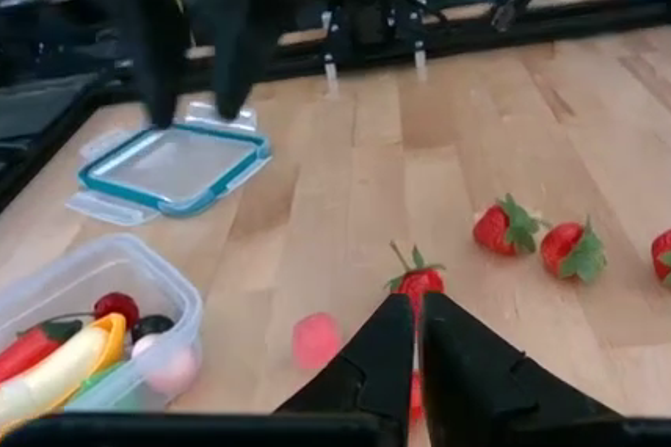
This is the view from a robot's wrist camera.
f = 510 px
> What sign is the red cherry at (116, 301)'s horizontal offset from centre if leftward counts as positive, negative or positive?
positive
> Zoomed in at the top of this image and scrolling down, which of the green-capped strawberry at (507, 229) or the red cherry at (116, 301) comes into view first?
the green-capped strawberry
> Coming at the red pepper at (39, 341) from the side opposite the green-capped strawberry at (507, 229): is that the right or left in the camera image?
left
> After mirroring the image left-to-right, would the green-capped strawberry at (507, 229) sit to the left or right of the red cherry at (116, 301)?
left
